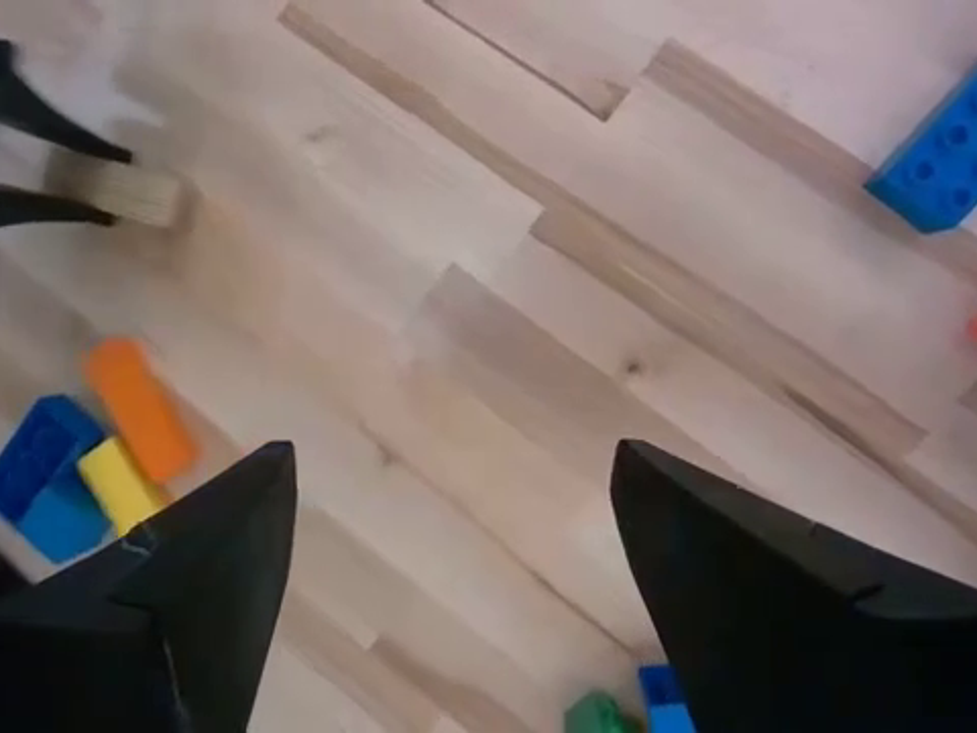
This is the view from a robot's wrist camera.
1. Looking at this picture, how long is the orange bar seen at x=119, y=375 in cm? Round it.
approx. 8 cm
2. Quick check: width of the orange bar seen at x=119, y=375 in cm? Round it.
approx. 3 cm
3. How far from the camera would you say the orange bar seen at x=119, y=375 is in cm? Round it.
approx. 33 cm
